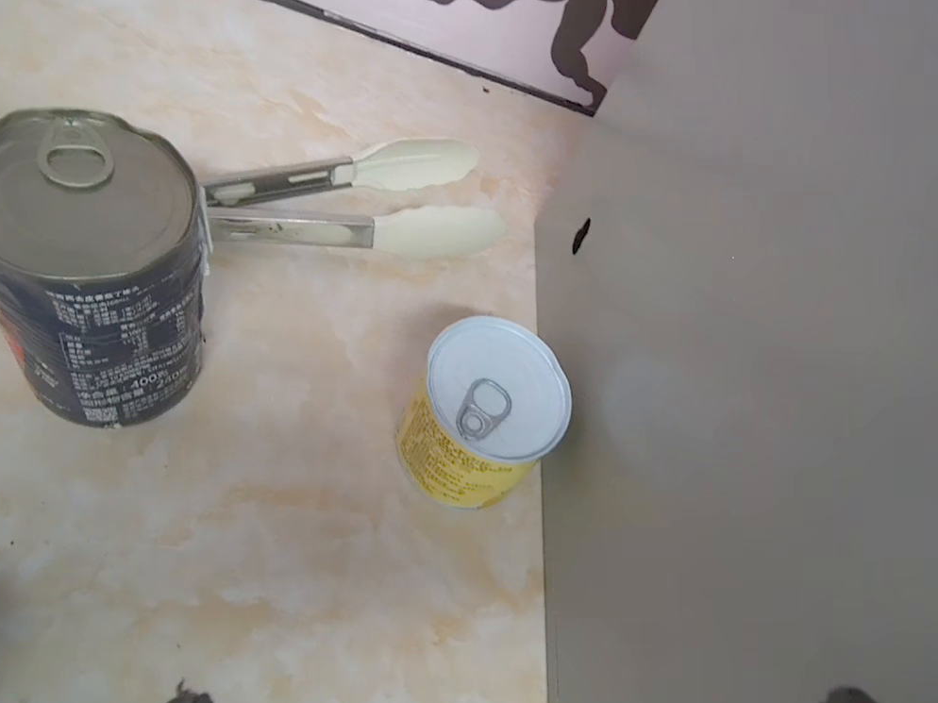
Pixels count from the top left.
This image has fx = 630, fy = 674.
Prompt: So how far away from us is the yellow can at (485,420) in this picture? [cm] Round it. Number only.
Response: 29

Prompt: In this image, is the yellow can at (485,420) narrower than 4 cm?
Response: no

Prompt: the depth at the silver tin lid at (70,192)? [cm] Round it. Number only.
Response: 22

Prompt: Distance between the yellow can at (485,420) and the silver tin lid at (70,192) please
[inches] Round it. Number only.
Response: 7

